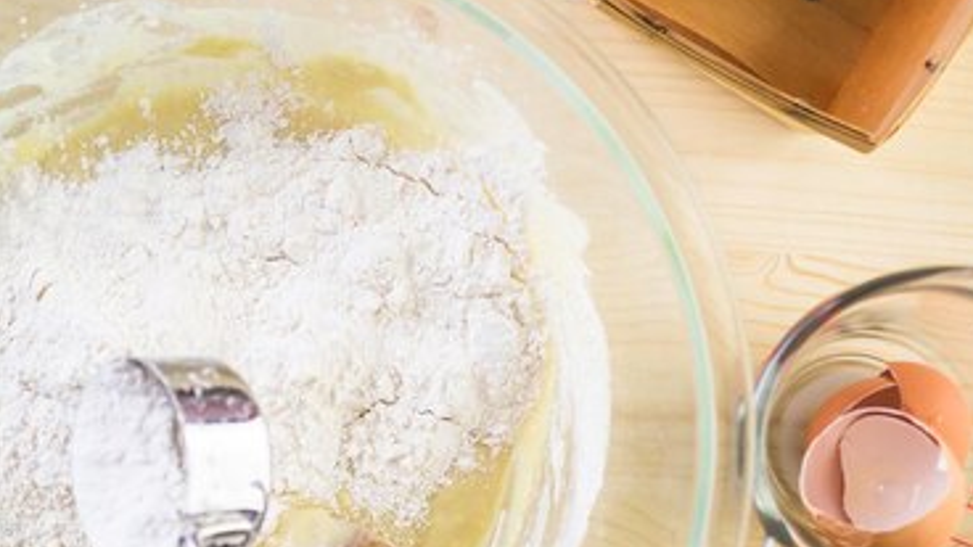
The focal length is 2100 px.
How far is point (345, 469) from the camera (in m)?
0.592
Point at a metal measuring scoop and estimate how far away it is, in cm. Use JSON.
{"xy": [207, 513], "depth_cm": 52.2}
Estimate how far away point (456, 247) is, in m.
0.589
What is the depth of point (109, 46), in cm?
59.9
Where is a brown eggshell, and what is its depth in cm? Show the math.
Pixel: (876, 543)
Edge pixels: (805, 461), (947, 543)
Span in the image = √((947 - 805)² + (543 - 461)²) = 164 px
Actual span ≈ 4.7 cm
Distance from the camera = focal length · actual span / span in the image = 2100 · 4.7 / 164 = 60.2 cm
